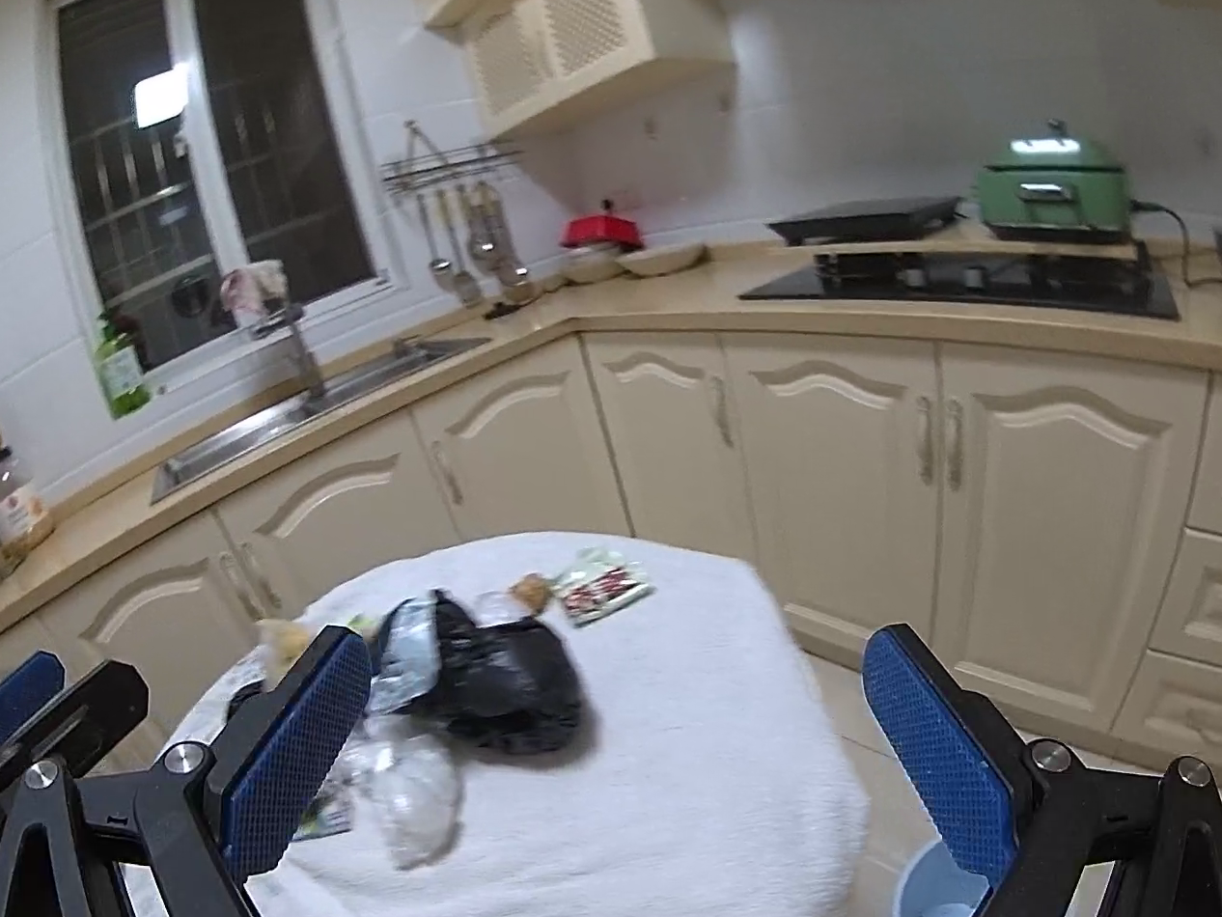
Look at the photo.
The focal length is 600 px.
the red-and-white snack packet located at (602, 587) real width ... 7.0 centimetres
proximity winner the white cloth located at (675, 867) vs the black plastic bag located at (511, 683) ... The white cloth
